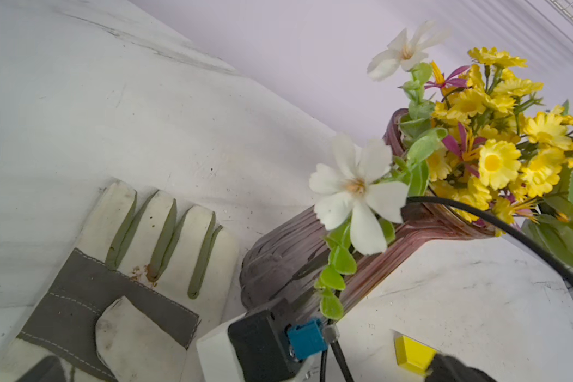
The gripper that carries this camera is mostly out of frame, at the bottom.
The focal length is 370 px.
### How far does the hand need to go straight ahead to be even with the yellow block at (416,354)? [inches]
Roughly 9.0 inches

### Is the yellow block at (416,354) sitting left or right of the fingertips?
Right

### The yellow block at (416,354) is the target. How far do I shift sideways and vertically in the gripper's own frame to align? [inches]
Right by 7.5 inches, then down by 11.3 inches

